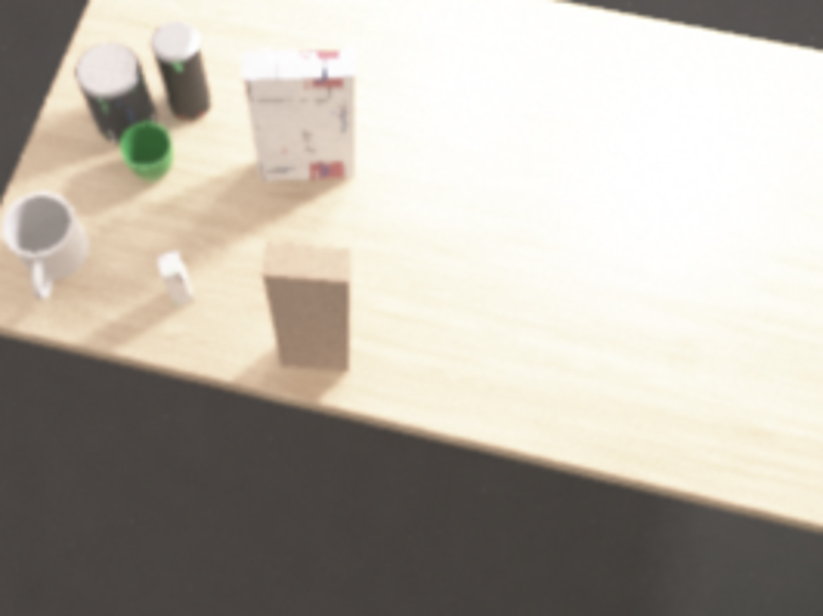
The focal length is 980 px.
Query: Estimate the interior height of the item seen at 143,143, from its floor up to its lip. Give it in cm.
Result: 5 cm
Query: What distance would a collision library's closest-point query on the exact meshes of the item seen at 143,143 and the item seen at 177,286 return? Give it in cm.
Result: 13 cm
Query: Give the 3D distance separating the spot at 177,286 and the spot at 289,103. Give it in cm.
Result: 23 cm
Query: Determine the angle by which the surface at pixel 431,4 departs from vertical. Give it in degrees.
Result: 90 degrees
